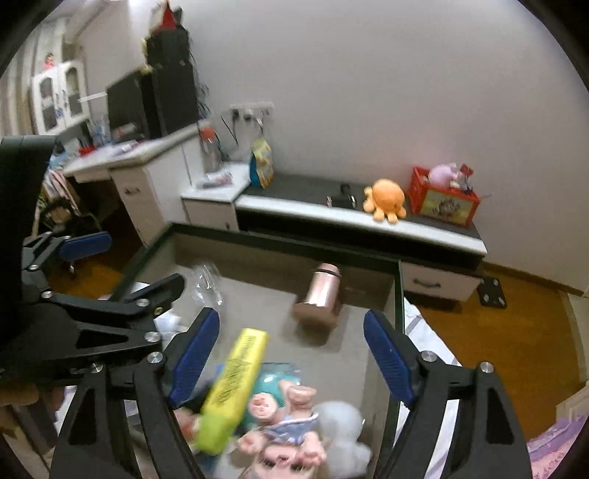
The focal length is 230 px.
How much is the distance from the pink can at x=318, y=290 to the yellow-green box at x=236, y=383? about 108 millimetres
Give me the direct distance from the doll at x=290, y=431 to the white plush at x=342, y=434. about 42 millimetres
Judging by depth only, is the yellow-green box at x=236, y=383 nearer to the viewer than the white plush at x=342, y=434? no
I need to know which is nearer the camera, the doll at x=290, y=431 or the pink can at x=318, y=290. the doll
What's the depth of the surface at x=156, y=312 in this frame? about 109 millimetres
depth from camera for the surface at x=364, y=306 about 233 millimetres
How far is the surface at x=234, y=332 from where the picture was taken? about 215 millimetres
